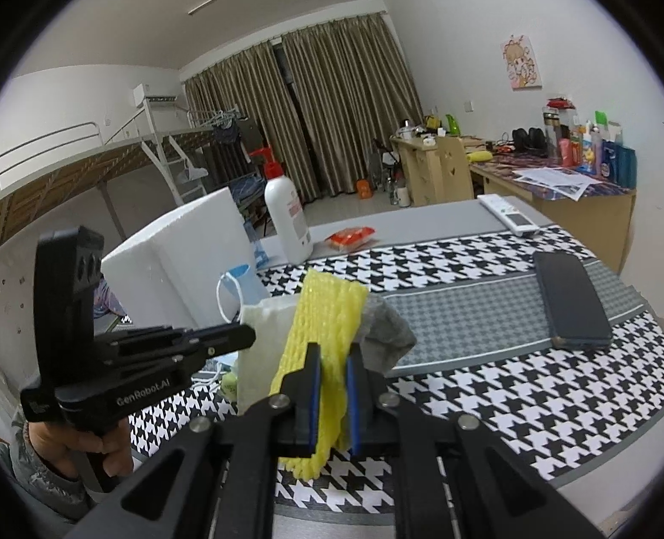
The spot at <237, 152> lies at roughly 354 cm from the camera.
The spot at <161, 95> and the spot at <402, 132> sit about 336 cm from each other.
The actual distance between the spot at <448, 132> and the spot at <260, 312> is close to 278 cm.
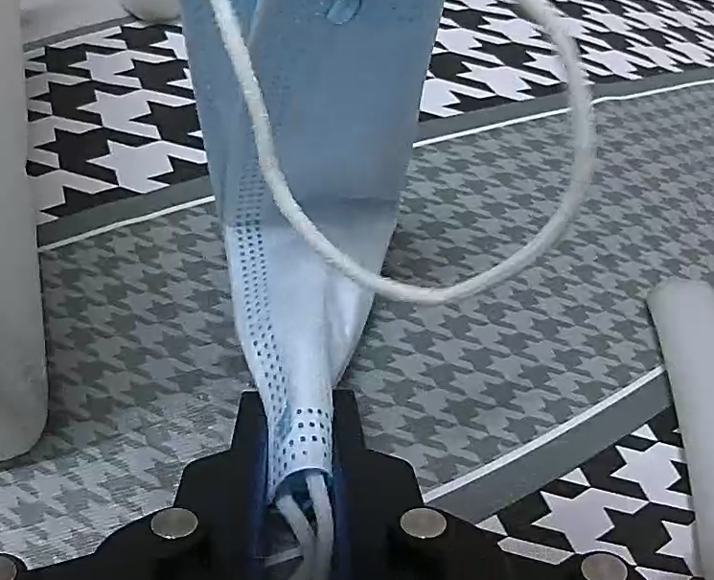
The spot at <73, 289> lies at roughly 14 cm from the camera.
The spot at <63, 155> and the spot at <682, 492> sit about 20 cm from each other.
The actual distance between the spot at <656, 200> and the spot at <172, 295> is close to 15 cm.
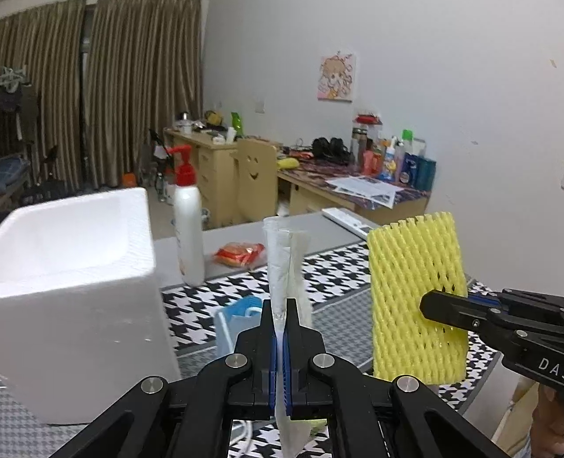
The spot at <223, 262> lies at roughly 44 cm from the camera.
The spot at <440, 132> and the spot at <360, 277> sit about 98 cm from each other.
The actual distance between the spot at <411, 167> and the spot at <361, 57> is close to 71 cm.
